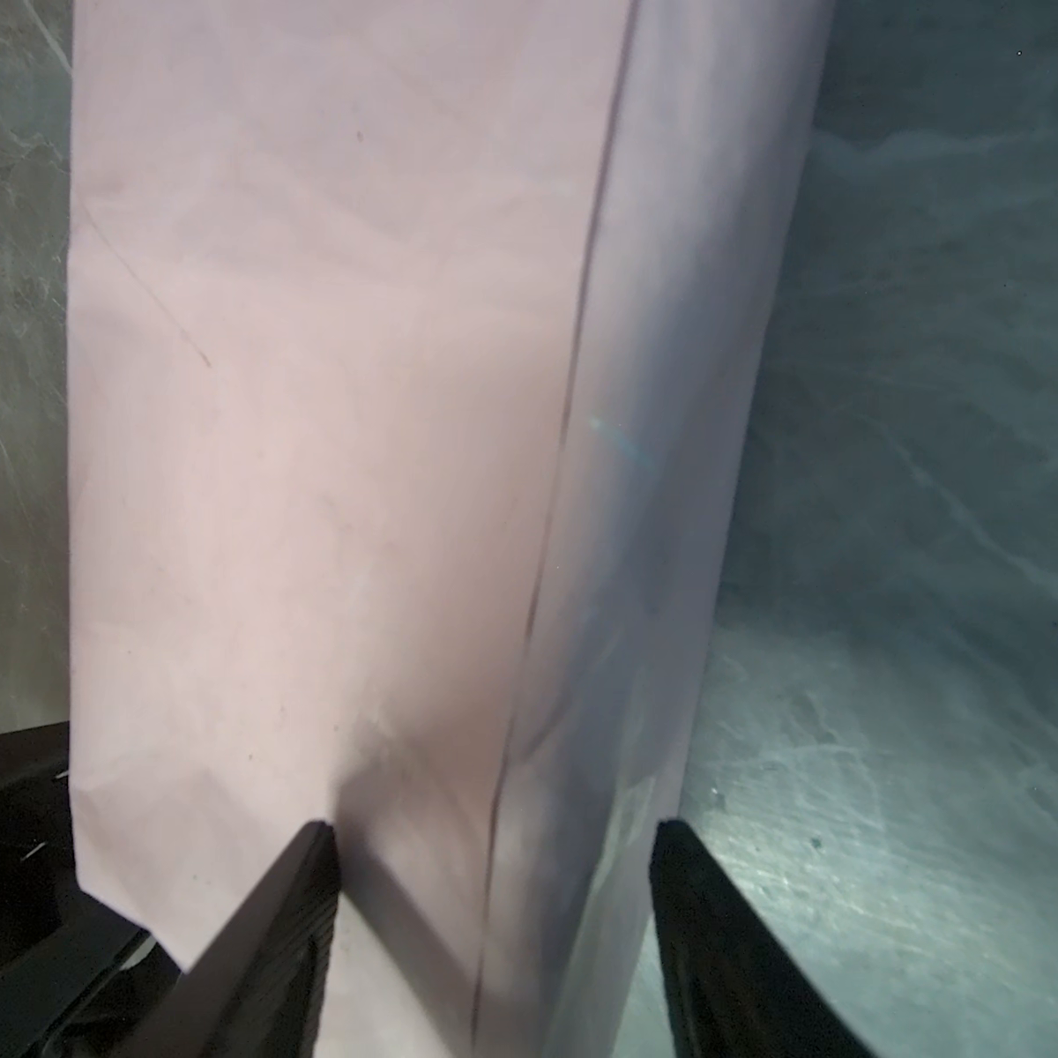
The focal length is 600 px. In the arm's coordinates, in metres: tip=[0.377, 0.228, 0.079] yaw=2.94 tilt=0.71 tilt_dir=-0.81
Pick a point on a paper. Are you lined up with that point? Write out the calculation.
Paper: at (428, 222)
Where the gripper would land if lowered vertically: (489, 851)
Error right in the picture ≈ 0.003 m
Error up in the picture ≈ 0.084 m
Picture right, in the arm's axes = (cos(yaw), sin(yaw)) = (cos(2.94), sin(2.94)) = (-0.980, 0.200)
Picture up, in the arm's axes = (-sin(yaw), cos(yaw)) = (-0.200, -0.980)
Move = error right × picture right + error up × picture up = 0.003 × (-0.980, 0.200) + 0.084 × (-0.200, -0.980) = (-0.020, -0.082) m
New position = tip + move = (0.377, 0.228) + (-0.020, -0.082) = (0.357, 0.146) m
Distance to move = √((-0.020)² + (-0.082)²) = 0.084 m
Lined up (within 0.02 m)? 0.084 ≥ 0.02, so no
